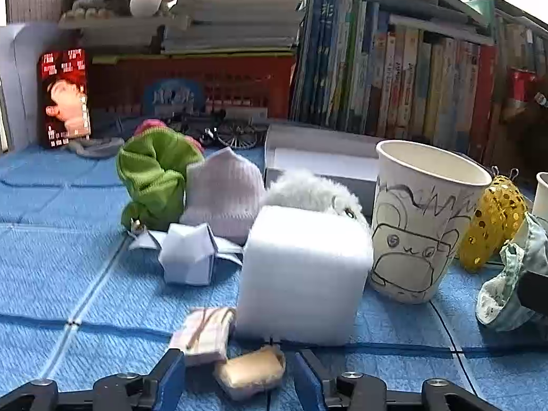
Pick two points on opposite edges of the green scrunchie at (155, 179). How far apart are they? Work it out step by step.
Actual span ≈ 8.2 cm
Edges: (130, 230), (172, 127)
Span in pixels = √((172 − 130)² + (230 − 127)²) = 111 px
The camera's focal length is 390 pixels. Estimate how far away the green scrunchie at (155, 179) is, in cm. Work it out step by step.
Distance = focal length × actual span ÷ span in pixels = 390 × 8.2 ÷ 111 = 28.8 cm
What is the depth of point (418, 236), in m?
0.214
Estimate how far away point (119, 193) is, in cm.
36.6
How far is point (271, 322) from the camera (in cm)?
19.6
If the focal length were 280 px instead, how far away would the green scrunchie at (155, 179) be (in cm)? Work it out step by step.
Distance = focal length × actual span ÷ span in pixels = 280 × 8.2 ÷ 111 = 20.7 cm
